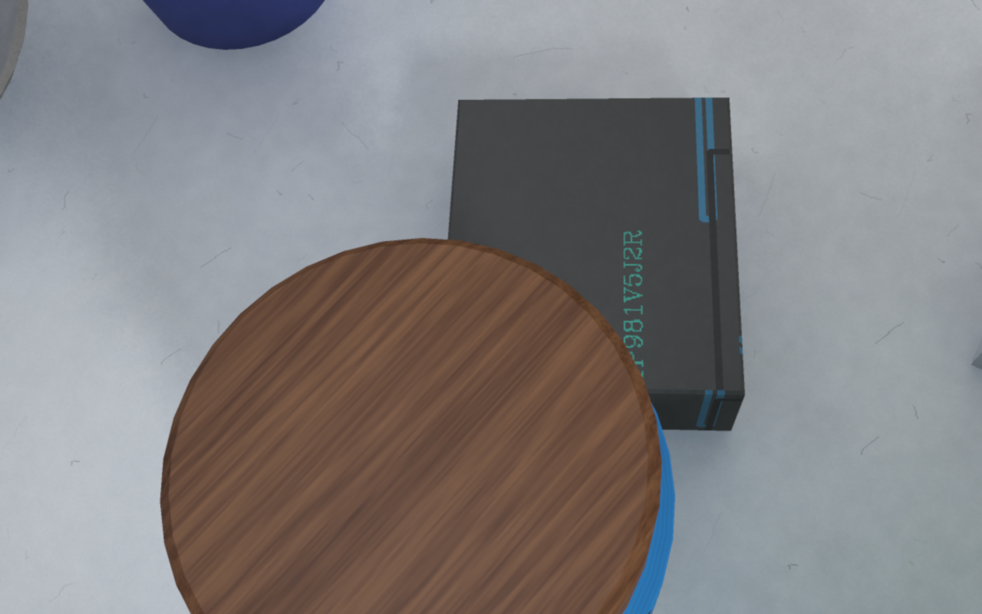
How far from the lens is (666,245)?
0.263m

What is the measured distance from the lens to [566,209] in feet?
0.883

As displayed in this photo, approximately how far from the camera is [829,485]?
0.863 feet

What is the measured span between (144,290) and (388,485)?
0.589ft

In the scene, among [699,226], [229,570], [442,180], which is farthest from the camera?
[442,180]

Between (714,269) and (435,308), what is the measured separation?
12.0 cm

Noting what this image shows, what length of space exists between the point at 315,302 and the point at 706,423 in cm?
13.6

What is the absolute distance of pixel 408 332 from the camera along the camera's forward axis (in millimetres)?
156

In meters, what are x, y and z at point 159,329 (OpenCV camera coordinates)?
(-0.093, 0.006, 0.297)

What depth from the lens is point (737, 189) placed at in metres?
0.300

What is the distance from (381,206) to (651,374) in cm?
10.1

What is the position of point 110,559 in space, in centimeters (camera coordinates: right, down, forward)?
(-9.7, 6.4, 27.1)

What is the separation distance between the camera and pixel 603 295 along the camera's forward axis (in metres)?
0.258

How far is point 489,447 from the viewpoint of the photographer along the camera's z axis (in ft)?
0.485

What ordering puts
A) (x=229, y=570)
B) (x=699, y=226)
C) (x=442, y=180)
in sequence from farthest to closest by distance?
(x=442, y=180), (x=699, y=226), (x=229, y=570)

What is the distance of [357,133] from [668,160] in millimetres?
98

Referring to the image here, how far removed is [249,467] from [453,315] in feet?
0.119

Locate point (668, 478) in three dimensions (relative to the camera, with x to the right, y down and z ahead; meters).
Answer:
(0.027, 0.026, 0.163)

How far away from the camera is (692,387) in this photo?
9.71 inches

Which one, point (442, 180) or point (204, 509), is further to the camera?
point (442, 180)

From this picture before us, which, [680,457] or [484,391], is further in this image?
[680,457]

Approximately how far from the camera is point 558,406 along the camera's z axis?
0.150 m
